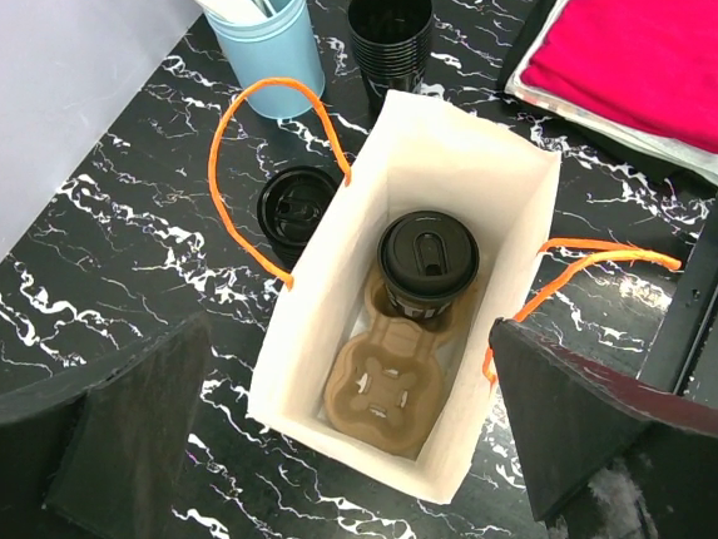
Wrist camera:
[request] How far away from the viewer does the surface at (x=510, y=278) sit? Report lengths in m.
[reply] 0.321 m
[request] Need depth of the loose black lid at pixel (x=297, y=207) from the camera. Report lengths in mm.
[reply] 511 mm
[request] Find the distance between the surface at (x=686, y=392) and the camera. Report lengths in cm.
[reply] 48.4 cm
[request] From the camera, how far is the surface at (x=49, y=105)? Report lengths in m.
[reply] 0.558 m
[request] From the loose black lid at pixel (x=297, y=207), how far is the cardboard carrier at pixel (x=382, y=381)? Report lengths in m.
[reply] 0.203 m
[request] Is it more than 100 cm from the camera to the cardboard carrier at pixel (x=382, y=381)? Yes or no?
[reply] no
